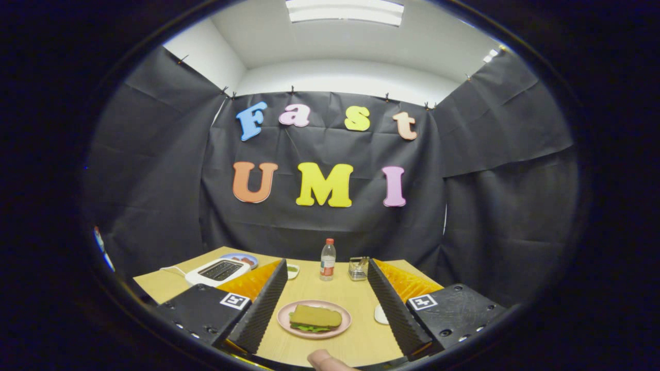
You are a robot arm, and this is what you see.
Question: closer one? the spot at (312, 78) / the red cap located at (330, 241)
Answer: The red cap located at (330, 241), by the look of it.

Question: closer one? the white toaster located at (216, 271) / the small metal holder located at (358, 268)
Answer: The white toaster, by the look of it.

Question: closer one? the spot at (320, 122) / the spot at (466, 215)
Answer: The spot at (466, 215), by the look of it.

